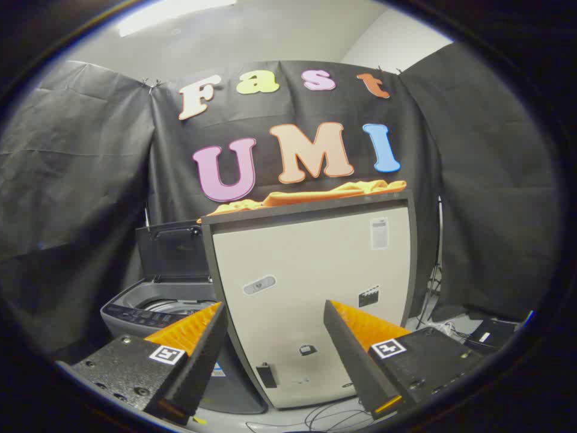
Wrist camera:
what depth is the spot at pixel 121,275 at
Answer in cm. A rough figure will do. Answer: 51 centimetres
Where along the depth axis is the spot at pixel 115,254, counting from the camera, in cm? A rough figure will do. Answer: 50 centimetres
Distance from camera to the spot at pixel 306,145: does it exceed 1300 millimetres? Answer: no
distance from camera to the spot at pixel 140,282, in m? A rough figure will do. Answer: 0.50 metres
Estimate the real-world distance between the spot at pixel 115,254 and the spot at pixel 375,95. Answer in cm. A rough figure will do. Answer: 150 centimetres
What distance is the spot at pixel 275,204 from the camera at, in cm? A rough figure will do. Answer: 30 centimetres
